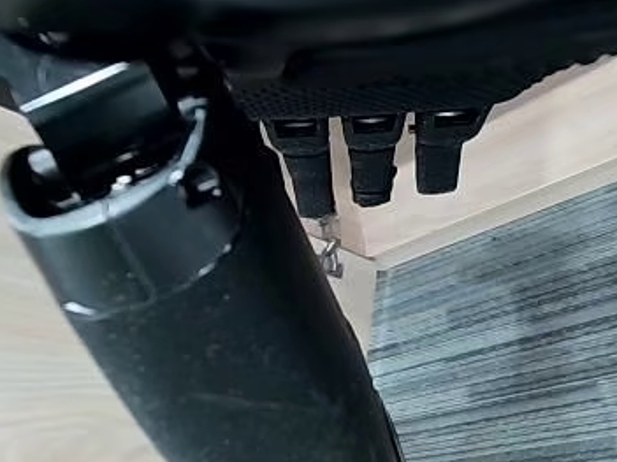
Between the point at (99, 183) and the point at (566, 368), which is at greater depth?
the point at (566, 368)
